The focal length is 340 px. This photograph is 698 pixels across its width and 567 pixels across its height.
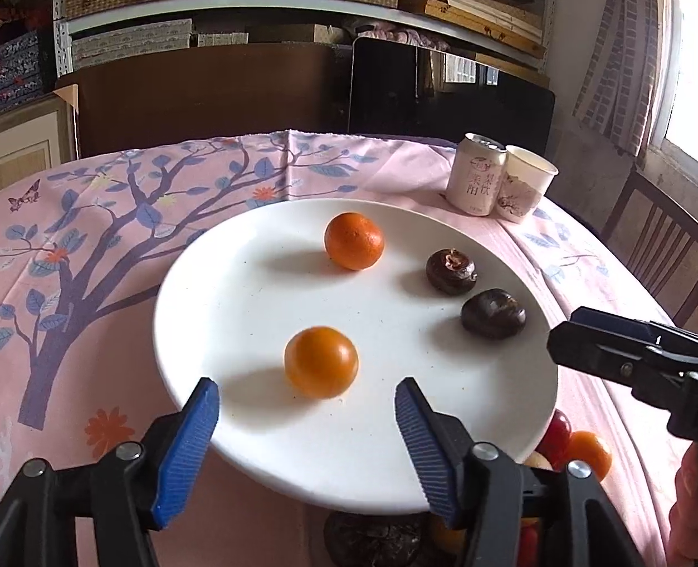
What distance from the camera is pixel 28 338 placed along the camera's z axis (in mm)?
164

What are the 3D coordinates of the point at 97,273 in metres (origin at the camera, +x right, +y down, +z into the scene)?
(-0.204, -0.011, 0.226)

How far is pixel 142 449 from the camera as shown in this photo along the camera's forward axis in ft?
0.21

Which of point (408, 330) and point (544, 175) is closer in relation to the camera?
point (408, 330)

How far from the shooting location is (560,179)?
4.349ft

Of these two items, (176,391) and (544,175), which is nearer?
(176,391)

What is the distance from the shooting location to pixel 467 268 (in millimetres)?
259

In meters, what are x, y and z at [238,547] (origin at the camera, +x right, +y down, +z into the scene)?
(-0.046, 0.120, 0.115)

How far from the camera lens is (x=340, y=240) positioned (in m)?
0.25

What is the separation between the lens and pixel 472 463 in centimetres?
7.0

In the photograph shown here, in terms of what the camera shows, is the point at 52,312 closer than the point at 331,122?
Yes

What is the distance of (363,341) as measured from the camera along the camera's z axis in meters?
0.21

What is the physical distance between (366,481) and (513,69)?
1549mm

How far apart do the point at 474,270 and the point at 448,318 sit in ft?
0.16

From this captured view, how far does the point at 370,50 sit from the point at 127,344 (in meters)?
1.05

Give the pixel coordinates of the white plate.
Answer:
[255, 451]

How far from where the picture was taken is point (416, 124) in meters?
1.09

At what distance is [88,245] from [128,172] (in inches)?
6.15
